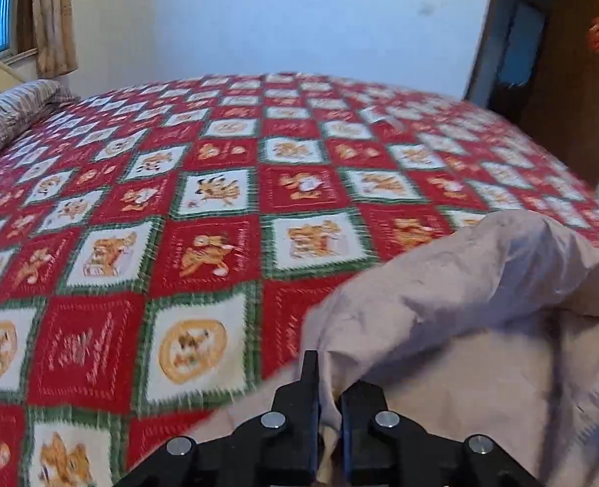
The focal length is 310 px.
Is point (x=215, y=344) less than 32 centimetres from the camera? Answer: Yes.
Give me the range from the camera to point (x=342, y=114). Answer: 60.3 centimetres.
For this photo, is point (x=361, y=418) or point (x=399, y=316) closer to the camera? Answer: Point (x=361, y=418).
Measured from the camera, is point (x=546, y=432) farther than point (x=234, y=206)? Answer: No.
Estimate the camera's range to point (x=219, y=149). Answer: 43.1 centimetres.
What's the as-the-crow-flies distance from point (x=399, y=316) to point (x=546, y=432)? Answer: 15.1 centimetres.
